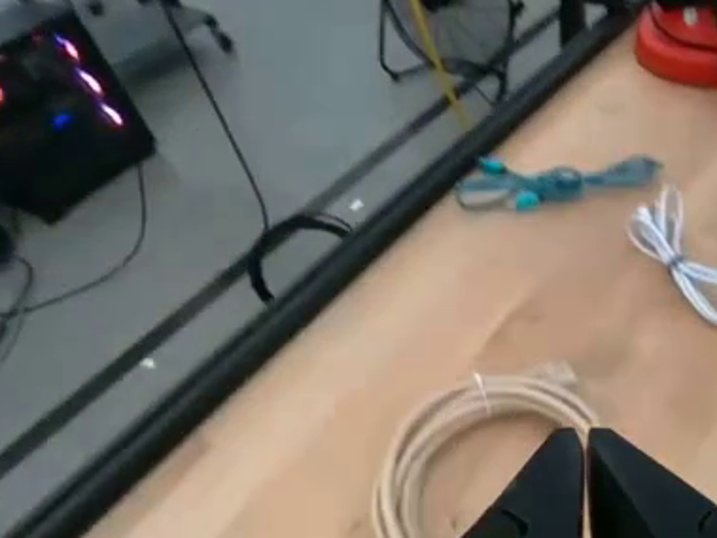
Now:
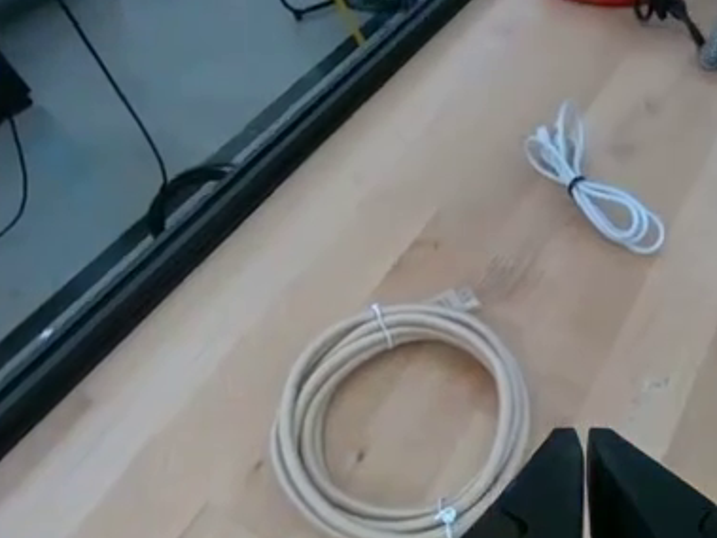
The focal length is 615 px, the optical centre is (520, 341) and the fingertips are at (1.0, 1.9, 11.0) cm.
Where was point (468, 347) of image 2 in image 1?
[566, 422]
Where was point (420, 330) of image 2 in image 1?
[520, 402]
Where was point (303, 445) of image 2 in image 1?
[402, 507]
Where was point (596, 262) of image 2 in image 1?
[695, 344]
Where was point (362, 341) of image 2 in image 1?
[463, 409]
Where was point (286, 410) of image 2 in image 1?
[389, 471]
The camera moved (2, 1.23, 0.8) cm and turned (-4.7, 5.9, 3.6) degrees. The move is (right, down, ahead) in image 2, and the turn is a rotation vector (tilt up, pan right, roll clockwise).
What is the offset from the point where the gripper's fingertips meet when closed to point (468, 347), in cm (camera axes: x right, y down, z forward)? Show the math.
Same point in image 1: (566, 422)
Lens distortion: small
With the camera's turn undone = (566, 422) rotated by (4.7, -5.9, -3.6) degrees = (506, 370)
Shift in x = 506 - 468 = 38 px
Pixels from centre = 506 - 520 = -14 px
Depth = (focal length * move right - pixels from centre * move ahead) / shift = (615 * 2 - (-14) * 0.8) / 38 = (1230 - (-11.2)) / 38 = 1241.2 / 38 = 32.7 cm
Right of the camera = (x - centre x) * depth / focal length = (468 - 520) * 32.7 / 615 = -2.8 cm
Down from the camera = (y - centre y) * depth / focal length = (347 - 341) * 32.7 / 615 = 0.3 cm
From the fingertips = (right, down, depth) - fingertips = (-2.8, 0.3, 32.7) - (1.0, 1.9, 11.0) = (-3.8, -1.6, 21.7) cm
Would the fingertips close on that exact spot? no
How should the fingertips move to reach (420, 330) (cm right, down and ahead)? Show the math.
Same point in image 1: (520, 402)
Lens distortion: small
With the camera's turn undone = (520, 402) rotated by (4.7, -5.9, -3.6) degrees = (459, 353)
Shift in x = 459 - 420 = 39 px
Pixels from centre = 459 - 520 = -61 px
Depth = (focal length * move right - pixels from centre * move ahead) / shift = (615 * 2 - (-61) * 0.8) / 39 = (1230 - (-48.8)) / 39 = 1278.8 / 39 = 32.8 cm
Right of the camera = (x - centre x) * depth / focal length = (420 - 520) * 32.8 / 615 = -5.3 cm
Down from the camera = (y - centre y) * depth / focal length = (330 - 341) * 32.8 / 615 = -0.6 cm
From the fingertips = (right, down, depth) - fingertips = (-5.3, -0.6, 32.8) - (1.0, 1.9, 11.0) = (-6.3, -2.5, 21.8) cm
Would the fingertips close on that exact spot? no
